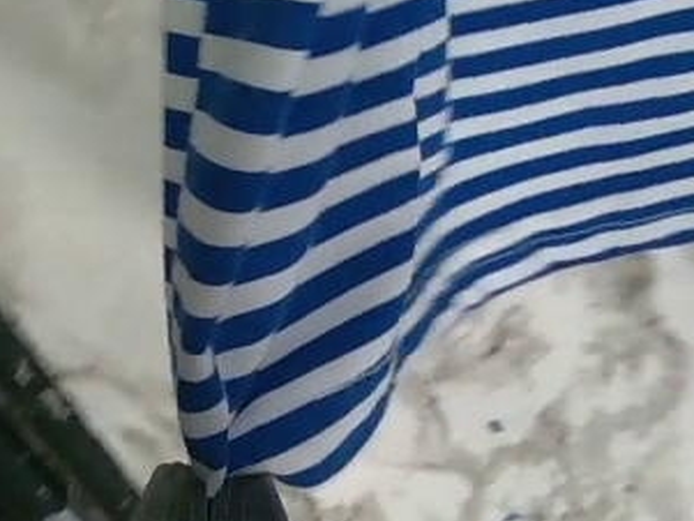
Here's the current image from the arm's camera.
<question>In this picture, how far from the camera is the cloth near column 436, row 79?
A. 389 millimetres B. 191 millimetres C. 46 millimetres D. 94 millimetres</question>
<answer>B</answer>
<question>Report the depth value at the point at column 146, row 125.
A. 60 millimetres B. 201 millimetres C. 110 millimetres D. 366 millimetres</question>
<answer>B</answer>
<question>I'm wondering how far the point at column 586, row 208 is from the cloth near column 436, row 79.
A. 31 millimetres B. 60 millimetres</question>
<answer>B</answer>
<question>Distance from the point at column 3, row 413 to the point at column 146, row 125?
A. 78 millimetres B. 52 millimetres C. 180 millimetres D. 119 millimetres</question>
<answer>D</answer>
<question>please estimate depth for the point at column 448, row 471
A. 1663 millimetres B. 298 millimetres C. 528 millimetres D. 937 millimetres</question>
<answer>B</answer>
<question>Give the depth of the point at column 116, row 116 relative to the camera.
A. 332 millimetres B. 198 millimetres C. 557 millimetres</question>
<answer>B</answer>
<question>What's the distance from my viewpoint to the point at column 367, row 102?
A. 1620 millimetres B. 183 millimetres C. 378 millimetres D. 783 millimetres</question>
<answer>B</answer>
